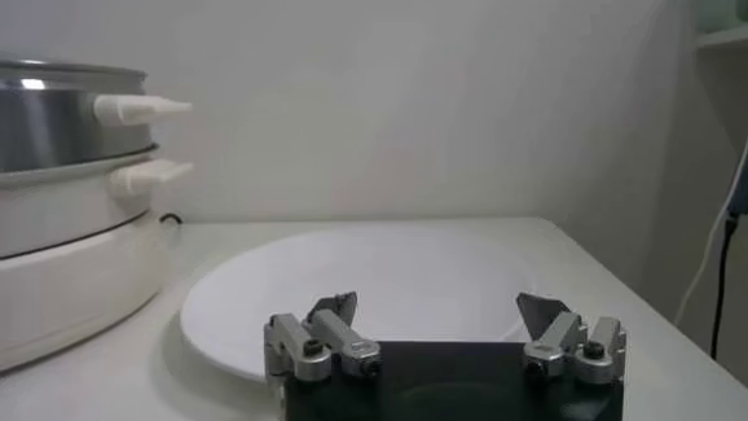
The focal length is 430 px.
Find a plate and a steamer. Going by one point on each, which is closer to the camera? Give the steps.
Plate: at (390, 285), depth ≈ 45.1 cm
Steamer: at (65, 222), depth ≈ 32.0 cm
Depths: 32.0 < 45.1
Closer to the camera: steamer
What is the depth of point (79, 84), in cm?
31.7
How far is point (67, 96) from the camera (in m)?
0.309
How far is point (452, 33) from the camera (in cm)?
62.6
